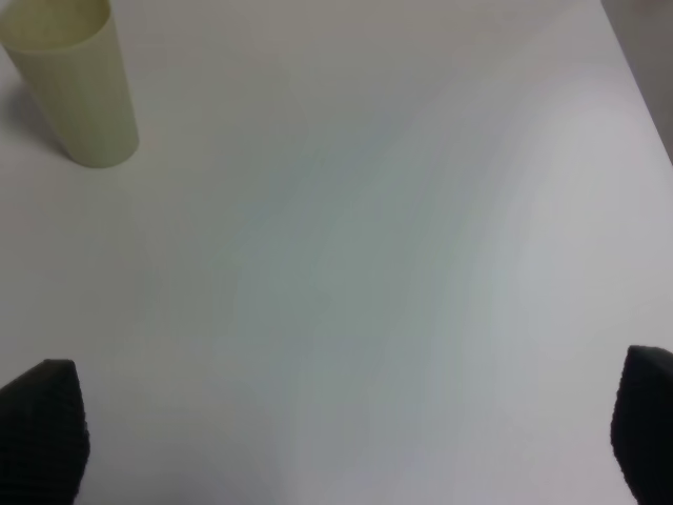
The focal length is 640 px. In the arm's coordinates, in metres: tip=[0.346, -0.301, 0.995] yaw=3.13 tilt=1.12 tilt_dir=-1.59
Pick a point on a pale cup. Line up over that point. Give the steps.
Pale cup: pixel (74, 85)
Spot straight below the gripper: below the picture
Offset right in the picture: about -0.152 m
Offset up in the picture: about 0.284 m
Picture right, in the arm's axes = (cos(yaw), sin(yaw)) = (cos(3.13), sin(3.13)) = (-1.000, 0.012)
Picture up, in the arm's axes = (-sin(yaw), cos(yaw)) = (-0.012, -1.000)
Move = offset right * picture right + offset up * picture up = -0.152 * (-1.000, 0.012) + 0.284 * (-0.012, -1.000) = (0.149, -0.286) m
New position = tip + move = (0.346, -0.301) + (0.149, -0.286) = (0.495, -0.587) m
Distance to move = sqrt(0.149^2 + (-0.286)^2) = 0.322 m
Lined up to begin with (within 0.02 m)? 0.322 >= 0.02, so no
